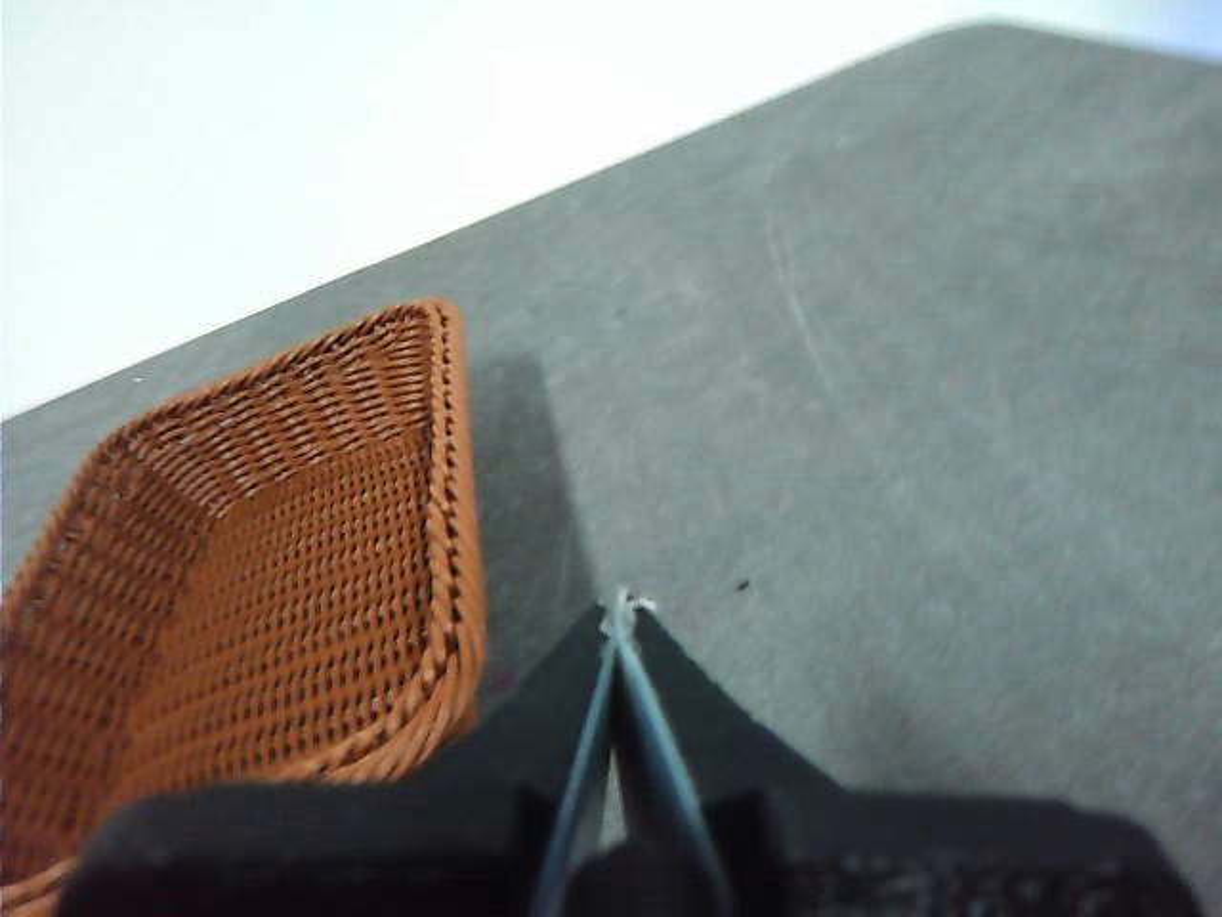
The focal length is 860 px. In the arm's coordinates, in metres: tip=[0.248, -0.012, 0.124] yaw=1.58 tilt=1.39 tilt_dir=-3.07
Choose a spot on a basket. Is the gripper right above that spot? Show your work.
Basket: at (249, 554)
Where the gripper would land: below the picture
Gap right in the picture ≈ -0.216 m
Gap up in the picture ≈ 0.215 m
Picture right, in the arm's axes = (cos(yaw), sin(yaw)) = (cos(1.58), sin(1.58)) = (-0.009, 1.000)
Picture up, in the arm's axes = (-sin(yaw), cos(yaw)) = (-1.000, -0.009)
Move = gap right × picture right + gap up × picture up = -0.216 × (-0.009, 1.000) + 0.215 × (-1.000, -0.009) = (-0.213, -0.218) m
Target = tip + move = (0.248, -0.012) + (-0.213, -0.218) = (0.035, -0.230) m
Length of the move = √((-0.213)² + (-0.218)²) = 0.305 m
Lined up (within 0.02 m)? 0.305 ≥ 0.02, so no
